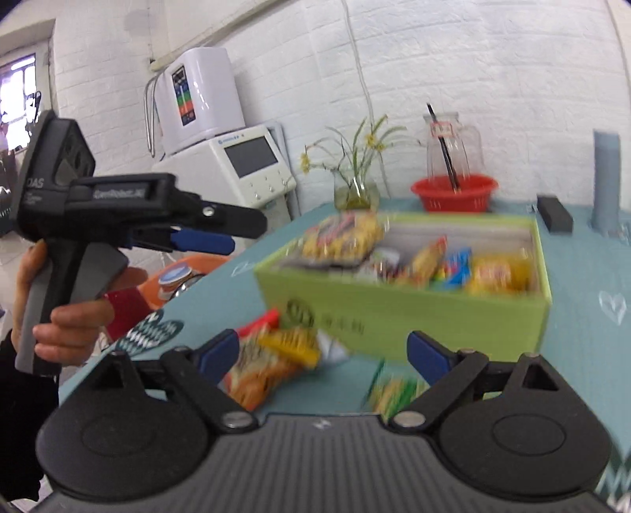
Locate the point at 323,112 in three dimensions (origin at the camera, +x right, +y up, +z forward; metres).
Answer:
(-0.006, 0.414, 0.731)

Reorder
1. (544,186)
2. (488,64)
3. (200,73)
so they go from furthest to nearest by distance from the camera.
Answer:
1. (200,73)
2. (544,186)
3. (488,64)

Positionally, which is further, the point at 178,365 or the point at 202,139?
the point at 202,139

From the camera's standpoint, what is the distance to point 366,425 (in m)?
0.054

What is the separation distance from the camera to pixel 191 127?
71.8 cm

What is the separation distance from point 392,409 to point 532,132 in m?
0.628

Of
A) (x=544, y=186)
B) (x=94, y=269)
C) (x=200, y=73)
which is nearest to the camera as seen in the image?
(x=94, y=269)

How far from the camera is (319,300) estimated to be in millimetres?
275

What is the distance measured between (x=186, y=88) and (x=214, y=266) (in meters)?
0.532

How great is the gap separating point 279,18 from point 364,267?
0.815m

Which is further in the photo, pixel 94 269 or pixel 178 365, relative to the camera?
pixel 94 269

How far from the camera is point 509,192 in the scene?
0.572 m

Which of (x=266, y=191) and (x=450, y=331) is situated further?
(x=266, y=191)

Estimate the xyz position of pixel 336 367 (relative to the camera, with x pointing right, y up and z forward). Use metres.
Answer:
(0.010, -0.103, 0.278)

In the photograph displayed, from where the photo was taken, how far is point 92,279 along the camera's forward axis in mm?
138

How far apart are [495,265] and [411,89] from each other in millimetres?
533

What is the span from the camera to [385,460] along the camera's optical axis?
4.4 centimetres

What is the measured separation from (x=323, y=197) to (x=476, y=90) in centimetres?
52.8

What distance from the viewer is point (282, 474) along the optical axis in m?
0.041

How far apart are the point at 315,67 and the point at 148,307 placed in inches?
29.52

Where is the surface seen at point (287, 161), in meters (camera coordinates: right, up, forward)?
(-0.118, 0.314, 0.865)

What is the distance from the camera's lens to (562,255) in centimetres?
33.7

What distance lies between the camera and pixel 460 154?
1.743 feet
